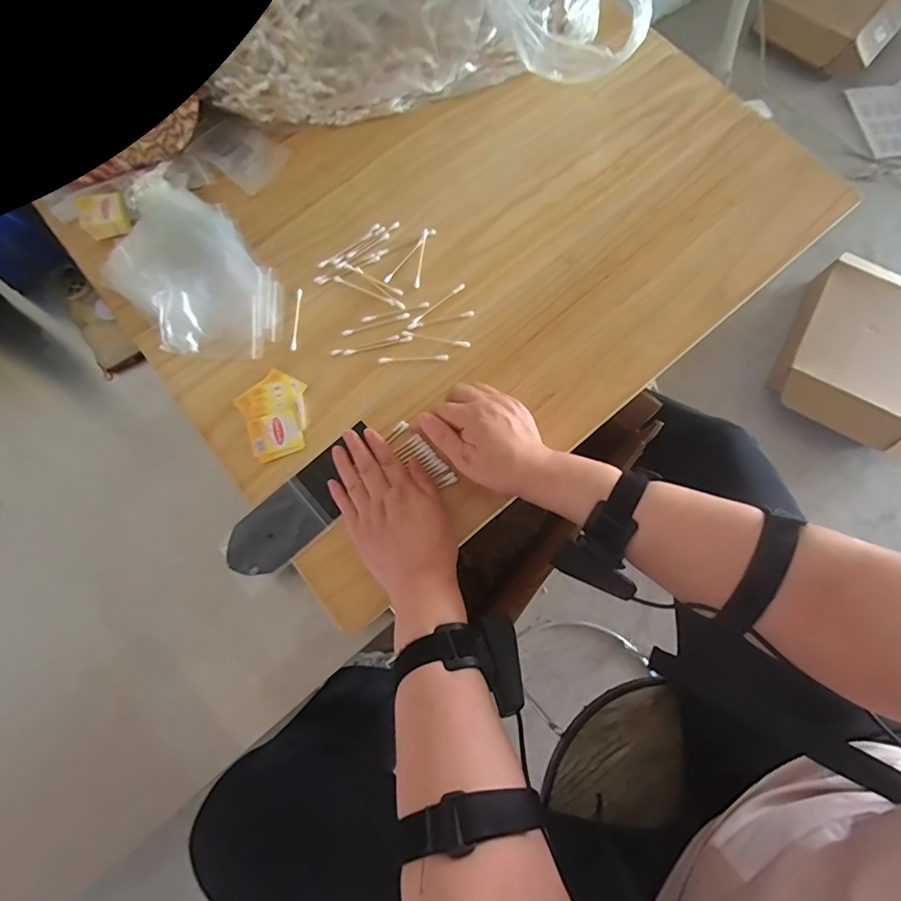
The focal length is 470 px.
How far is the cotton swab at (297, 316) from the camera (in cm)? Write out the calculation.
Opposite edges: (299, 288), (293, 351)
Actual size ≈ 6.9 cm
Size in the image = √((299 - 293)² + (351 - 288)²) = 63 px
Depth = focal length × actual size / size in the image = 470 × 6.9 / 63 = 51.5 cm
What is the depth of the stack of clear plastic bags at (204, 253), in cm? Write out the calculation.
Opposite edges: (131, 187), (265, 347)
Actual size ≈ 22.6 cm
Size in the image = √((265 - 131)² + (347 - 187)²) = 209 px
Depth = focal length × actual size / size in the image = 470 × 22.6 / 209 = 50.8 cm
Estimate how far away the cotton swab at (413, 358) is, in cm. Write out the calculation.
Opposite edges: (377, 360), (450, 357)
Actual size ≈ 7.6 cm
Size in the image = √((450 - 377)² + (360 - 357)²) = 73 px
Depth = focal length × actual size / size in the image = 470 × 7.6 / 73 = 48.9 cm
